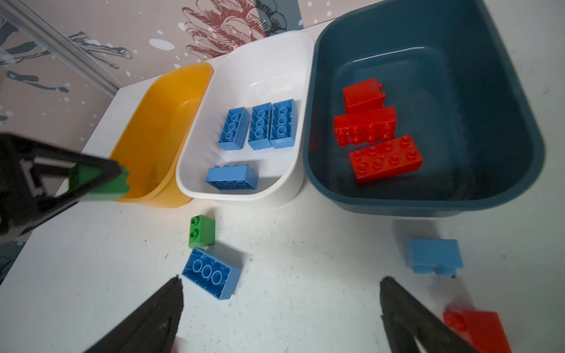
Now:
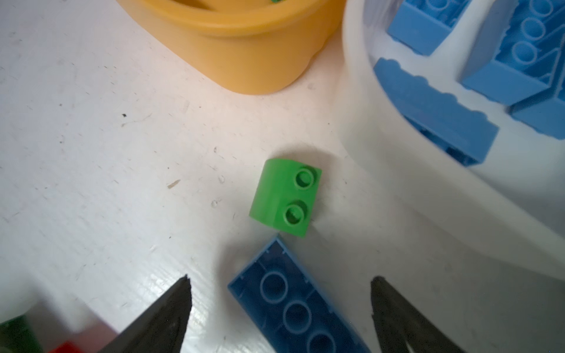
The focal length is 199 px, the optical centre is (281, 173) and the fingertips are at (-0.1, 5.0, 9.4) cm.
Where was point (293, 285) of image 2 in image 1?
[204, 261]
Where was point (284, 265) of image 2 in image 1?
[200, 256]
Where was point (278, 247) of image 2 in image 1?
[195, 250]
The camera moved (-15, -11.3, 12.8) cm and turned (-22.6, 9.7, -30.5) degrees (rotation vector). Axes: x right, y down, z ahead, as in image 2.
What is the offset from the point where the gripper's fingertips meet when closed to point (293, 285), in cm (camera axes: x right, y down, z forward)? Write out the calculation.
In image 1: (204, 261)
Lens distortion: small
Corrected for the turn = (204, 261) rotated by (22.6, -9.7, 30.5) degrees = (152, 124)
Disparity in y = 124 − 285 = -161 px
Pixels from centre = 124 − 173 = -49 px
Depth = (focal length × move down − pixels from centre × move ahead) / disparity = (199 × (-11.3) − (-49) × 12.8) / (-161) = (-2248.7 − (-627.2)) / (-161) = -1621.5 / (-161) = 10.1 cm
Right of the camera ≈ 0.6 cm
Down from the camera ≈ 5.3 cm
From the fingertips = (right, down, depth) − fingertips = (0.6, 5.3, 10.1) − (-0.1, 5.0, 9.4) = (0.7, 0.3, 0.7) cm
If I closed now, would that point be between the fingertips? yes
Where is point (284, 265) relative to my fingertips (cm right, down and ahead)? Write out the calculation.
In image 1: (200, 256)
Lens distortion: small
Corrected for the turn = (200, 256) rotated by (22.6, -9.7, 30.5) degrees = (150, 117)
Disparity in y = 117 − 265 = -148 px
Pixels from centre = 117 − 173 = -56 px
Depth = (focal length × move down − pixels from centre × move ahead) / disparity = (199 × (-11.3) − (-56) × 12.8) / (-148) = (-2248.7 − (-716.8)) / (-148) = -1531.9 / (-148) = 10.4 cm
Right of the camera ≈ 0.2 cm
Down from the camera ≈ 4.5 cm
From the fingertips = (right, down, depth) − fingertips = (0.2, 4.5, 10.4) − (-0.1, 5.0, 9.4) = (0.3, -0.5, 1.0) cm
If I closed now, would that point be between the fingertips? maybe
